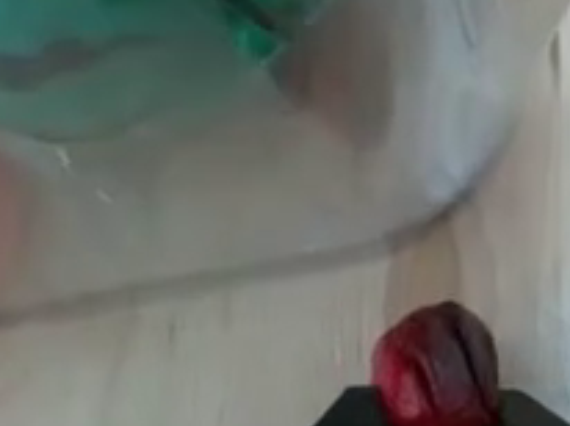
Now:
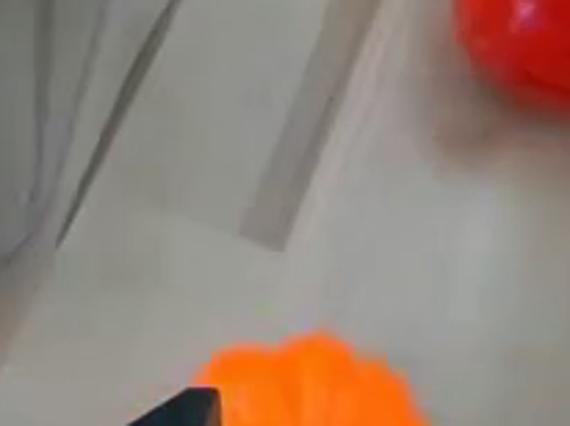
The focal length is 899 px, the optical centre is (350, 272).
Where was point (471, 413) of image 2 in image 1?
out of view
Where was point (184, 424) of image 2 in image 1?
on the gripper
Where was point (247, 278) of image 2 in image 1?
out of view
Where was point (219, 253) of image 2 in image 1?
out of view
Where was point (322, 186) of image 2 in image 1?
out of view
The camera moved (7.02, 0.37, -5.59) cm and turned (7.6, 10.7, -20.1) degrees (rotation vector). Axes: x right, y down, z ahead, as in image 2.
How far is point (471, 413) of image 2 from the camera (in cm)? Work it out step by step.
Match in image 1: out of view, so can't triangulate
Depth by eye ≈ 18.8 cm
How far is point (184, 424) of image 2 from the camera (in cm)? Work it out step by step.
Match in image 1: it moves with the camera, so can't triangulate
Depth by eye ≈ 9.3 cm
